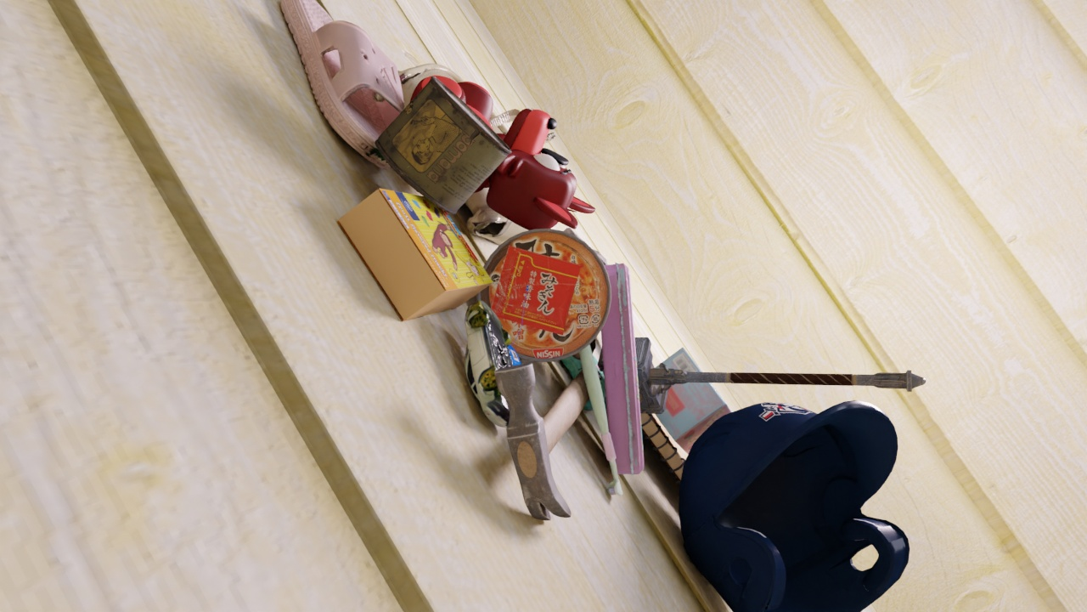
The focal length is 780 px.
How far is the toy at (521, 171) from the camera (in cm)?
78.2
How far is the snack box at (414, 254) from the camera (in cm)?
62.0
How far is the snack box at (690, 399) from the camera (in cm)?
97.9
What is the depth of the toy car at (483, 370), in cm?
61.1
